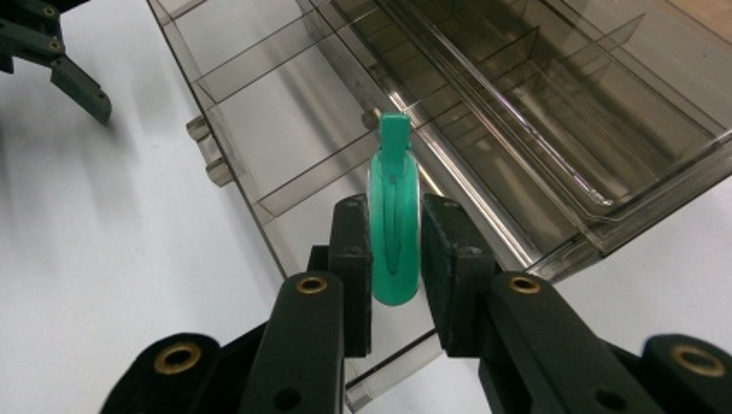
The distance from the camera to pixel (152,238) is 23.5 cm.
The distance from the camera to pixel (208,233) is 23.2 cm.
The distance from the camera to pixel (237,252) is 22.4 cm.
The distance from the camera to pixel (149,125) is 27.1 cm.
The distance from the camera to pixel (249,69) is 17.4 cm.
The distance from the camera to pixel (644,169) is 20.6 cm.
